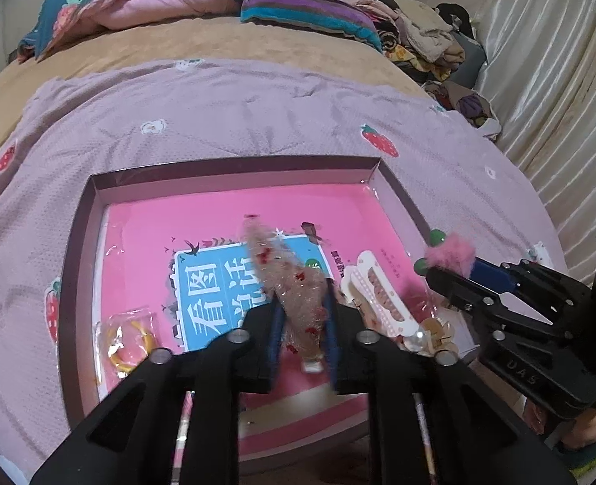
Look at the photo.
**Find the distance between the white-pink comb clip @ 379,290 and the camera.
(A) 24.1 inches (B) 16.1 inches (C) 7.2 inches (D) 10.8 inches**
C

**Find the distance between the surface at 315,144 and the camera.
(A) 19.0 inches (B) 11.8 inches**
B

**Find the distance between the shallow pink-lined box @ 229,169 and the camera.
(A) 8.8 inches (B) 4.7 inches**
A

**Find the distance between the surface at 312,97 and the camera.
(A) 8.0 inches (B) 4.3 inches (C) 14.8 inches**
C

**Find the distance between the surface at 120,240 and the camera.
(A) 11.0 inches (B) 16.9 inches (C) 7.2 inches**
C

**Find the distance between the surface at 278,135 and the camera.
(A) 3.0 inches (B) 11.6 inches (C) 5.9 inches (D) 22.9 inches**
B

